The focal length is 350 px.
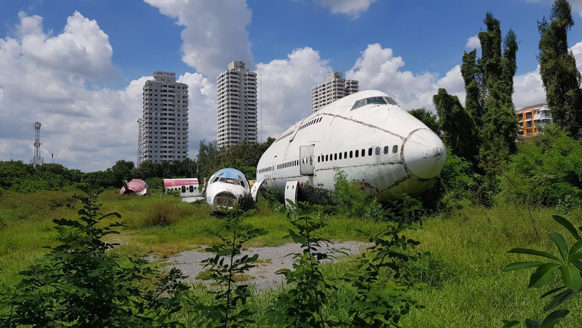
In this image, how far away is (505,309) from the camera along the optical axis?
441 cm

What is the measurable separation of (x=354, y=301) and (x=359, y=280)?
0.16m

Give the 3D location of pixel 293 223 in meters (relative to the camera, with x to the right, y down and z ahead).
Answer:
(0.02, 0.40, 2.37)

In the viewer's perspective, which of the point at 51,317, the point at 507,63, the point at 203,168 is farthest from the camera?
the point at 203,168

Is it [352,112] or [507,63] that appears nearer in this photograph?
[352,112]

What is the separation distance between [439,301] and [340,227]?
736 centimetres

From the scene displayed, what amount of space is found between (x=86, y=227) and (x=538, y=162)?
18.5m

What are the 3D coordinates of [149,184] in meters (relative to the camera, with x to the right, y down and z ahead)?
(-26.89, 3.82, 66.75)

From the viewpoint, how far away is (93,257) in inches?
103

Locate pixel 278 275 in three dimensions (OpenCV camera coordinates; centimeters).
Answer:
(-26, 228, 720)

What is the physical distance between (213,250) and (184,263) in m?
6.61

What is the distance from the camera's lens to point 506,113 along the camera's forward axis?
26.8 metres

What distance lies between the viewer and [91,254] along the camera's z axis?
264cm

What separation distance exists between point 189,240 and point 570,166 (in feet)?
47.5

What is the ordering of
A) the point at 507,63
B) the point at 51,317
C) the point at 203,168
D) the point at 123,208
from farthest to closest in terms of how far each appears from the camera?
the point at 203,168 → the point at 507,63 → the point at 123,208 → the point at 51,317

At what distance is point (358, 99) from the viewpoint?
1498 cm

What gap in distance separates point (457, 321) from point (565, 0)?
97.8ft

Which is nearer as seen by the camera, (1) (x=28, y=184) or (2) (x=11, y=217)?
(2) (x=11, y=217)

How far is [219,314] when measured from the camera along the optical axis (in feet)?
6.82

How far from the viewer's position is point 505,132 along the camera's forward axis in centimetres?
2653

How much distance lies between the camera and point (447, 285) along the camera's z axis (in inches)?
210

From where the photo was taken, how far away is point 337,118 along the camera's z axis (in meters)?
15.2
